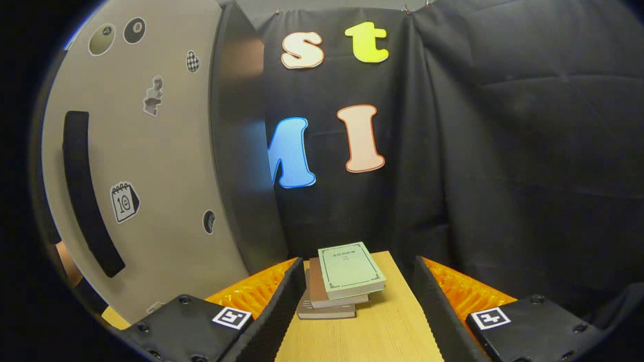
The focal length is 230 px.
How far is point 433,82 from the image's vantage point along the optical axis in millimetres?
732

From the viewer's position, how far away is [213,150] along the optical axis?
1.251 ft

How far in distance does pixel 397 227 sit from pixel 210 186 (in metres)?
0.779

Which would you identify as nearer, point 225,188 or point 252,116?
point 225,188

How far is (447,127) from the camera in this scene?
0.705 m

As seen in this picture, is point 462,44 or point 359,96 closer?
point 462,44

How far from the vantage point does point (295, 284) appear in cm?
13.0

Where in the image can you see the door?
(144, 143)

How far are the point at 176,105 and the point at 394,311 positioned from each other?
0.729 m

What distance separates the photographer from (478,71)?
0.522 metres

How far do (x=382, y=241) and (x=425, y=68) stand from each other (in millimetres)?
894

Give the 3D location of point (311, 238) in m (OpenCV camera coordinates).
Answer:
(-0.051, 0.271, 0.904)

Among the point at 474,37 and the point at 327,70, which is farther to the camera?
the point at 327,70

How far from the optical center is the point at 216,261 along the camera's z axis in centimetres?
33.7

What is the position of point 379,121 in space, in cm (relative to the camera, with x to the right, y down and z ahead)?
(23.0, -27.7, 84.9)

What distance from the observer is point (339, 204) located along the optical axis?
2.903ft

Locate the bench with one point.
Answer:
(359,358)

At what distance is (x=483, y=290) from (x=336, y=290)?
1.713 ft

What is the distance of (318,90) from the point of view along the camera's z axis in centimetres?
82.6
